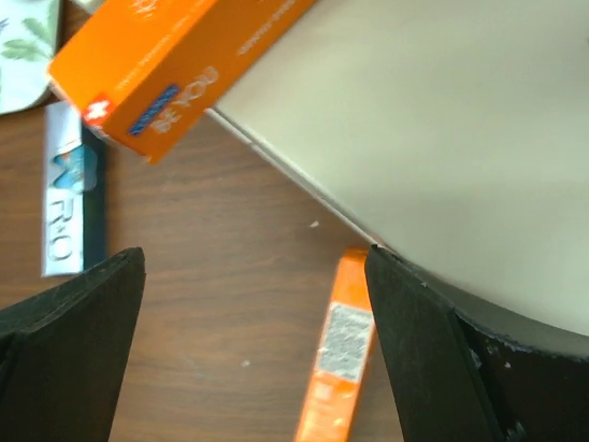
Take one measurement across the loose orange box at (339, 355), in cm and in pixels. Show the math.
Actual span ≈ 3.9 cm
Opposite edges: (317, 350), (367, 363)
Span in pixels = √((367 − 317)² + (363 − 350)²) = 52 px
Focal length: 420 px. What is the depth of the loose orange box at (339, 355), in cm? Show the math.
Distance = focal length × actual span ÷ span in pixels = 420 × 3.9 ÷ 52 = 31.5 cm
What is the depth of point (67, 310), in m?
0.091
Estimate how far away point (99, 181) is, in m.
0.456
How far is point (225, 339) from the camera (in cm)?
39.3
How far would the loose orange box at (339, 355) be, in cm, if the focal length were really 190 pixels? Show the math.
Distance = focal length × actual span ÷ span in pixels = 190 × 3.9 ÷ 52 = 14.2 cm
